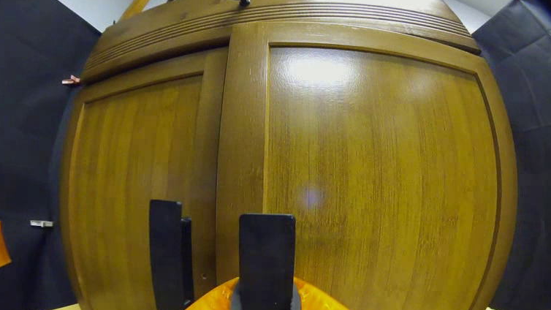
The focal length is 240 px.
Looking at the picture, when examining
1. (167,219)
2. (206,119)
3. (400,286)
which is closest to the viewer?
(400,286)

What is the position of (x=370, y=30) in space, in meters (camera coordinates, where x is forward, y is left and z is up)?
(0.174, -0.087, 0.130)

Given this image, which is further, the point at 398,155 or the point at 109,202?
the point at 109,202

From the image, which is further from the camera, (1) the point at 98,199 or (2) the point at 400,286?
(1) the point at 98,199

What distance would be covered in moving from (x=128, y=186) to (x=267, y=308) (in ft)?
0.674

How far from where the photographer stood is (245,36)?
0.181m

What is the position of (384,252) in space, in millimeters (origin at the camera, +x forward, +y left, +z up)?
(137, -77, -75)

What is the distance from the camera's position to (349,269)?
13.8 centimetres

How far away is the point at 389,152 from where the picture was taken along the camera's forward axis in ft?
0.496

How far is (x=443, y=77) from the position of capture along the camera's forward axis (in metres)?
0.159

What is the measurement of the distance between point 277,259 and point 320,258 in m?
0.057

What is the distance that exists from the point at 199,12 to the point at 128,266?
1.203 feet

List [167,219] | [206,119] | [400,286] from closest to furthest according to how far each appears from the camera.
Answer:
[400,286] → [167,219] → [206,119]

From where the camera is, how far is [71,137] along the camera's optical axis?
0.244 meters

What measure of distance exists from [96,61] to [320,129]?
14.36 inches

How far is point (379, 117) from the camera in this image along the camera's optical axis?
0.515 ft

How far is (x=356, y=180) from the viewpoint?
15.0cm

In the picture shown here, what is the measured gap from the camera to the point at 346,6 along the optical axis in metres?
0.214

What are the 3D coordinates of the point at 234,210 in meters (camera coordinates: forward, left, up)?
(0.153, 0.028, -0.042)

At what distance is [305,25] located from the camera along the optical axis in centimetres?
17.9

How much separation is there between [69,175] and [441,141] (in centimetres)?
42.4

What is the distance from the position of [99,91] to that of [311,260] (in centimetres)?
35.1
